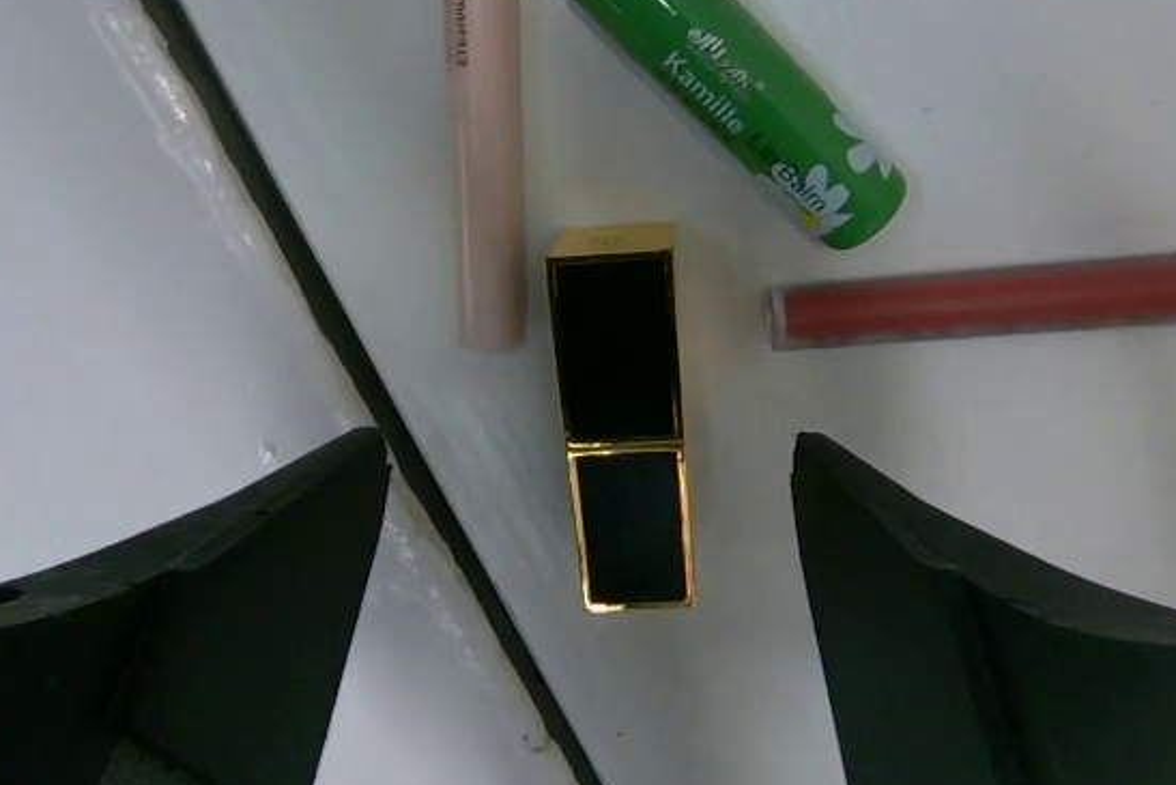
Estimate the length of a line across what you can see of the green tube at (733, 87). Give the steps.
Real size ≈ 1.8 cm
Edges: (699, 122), (778, 43)
Apparent size = √((778 - 699)² + (122 - 43)²) = 112 px
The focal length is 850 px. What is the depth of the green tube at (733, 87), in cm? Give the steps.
Depth = focal length · real size / apparent size = 850 · 1.8 / 112 = 13.7 cm
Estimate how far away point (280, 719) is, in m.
0.104
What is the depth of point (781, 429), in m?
0.176
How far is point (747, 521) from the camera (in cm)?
18.5
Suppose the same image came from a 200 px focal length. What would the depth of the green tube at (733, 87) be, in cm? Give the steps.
Depth = focal length · real size / apparent size = 200 · 1.8 / 112 = 3.2 cm
